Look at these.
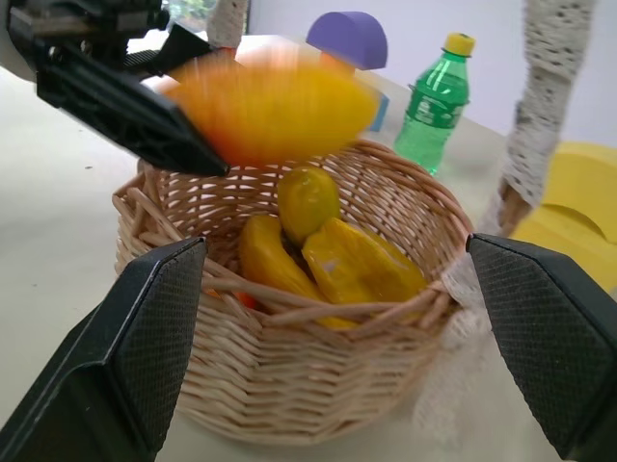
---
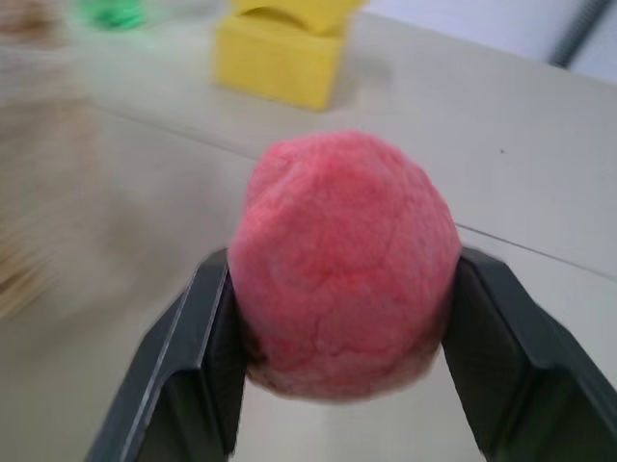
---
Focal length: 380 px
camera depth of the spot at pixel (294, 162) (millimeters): 74
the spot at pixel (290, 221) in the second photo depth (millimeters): 67
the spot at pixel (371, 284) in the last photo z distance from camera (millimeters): 66
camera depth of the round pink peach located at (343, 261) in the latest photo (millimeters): 66
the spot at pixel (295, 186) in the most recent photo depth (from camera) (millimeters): 69
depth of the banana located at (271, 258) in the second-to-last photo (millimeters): 252
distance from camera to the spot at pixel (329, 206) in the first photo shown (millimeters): 277
